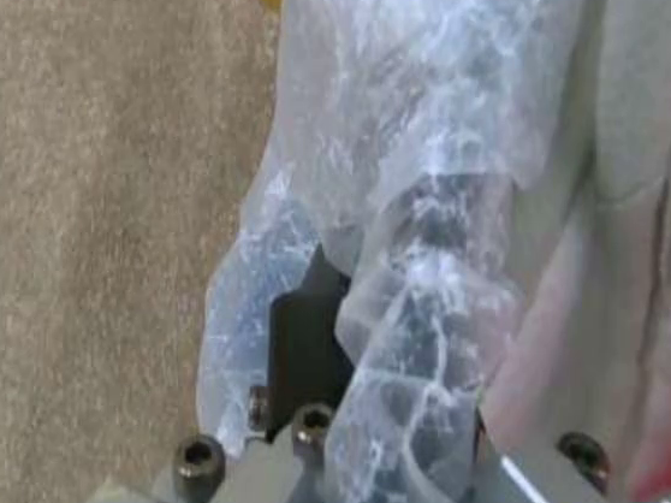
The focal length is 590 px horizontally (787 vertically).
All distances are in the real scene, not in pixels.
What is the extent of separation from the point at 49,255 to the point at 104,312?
0.043m

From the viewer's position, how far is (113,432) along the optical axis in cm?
31.9

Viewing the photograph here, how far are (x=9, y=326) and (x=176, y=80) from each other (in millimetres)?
150

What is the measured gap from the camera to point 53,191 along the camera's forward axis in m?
0.345

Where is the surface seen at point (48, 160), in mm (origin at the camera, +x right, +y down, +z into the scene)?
(-176, -42, 349)

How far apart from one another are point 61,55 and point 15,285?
0.114 meters

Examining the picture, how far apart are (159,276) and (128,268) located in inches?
0.75

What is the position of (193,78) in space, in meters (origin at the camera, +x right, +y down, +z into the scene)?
(-0.090, -0.082, 0.367)

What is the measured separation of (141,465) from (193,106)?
0.165 meters

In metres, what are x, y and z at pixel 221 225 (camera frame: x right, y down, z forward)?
(-0.069, -0.012, 0.349)

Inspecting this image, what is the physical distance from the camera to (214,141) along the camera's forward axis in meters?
0.360

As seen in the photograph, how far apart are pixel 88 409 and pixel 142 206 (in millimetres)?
95

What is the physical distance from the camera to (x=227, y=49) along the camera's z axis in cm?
37.4

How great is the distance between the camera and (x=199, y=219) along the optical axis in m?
0.349

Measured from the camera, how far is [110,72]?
14.33 inches

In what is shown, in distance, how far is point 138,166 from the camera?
1.157 feet

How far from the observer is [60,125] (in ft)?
1.161

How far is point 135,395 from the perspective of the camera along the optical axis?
324 millimetres
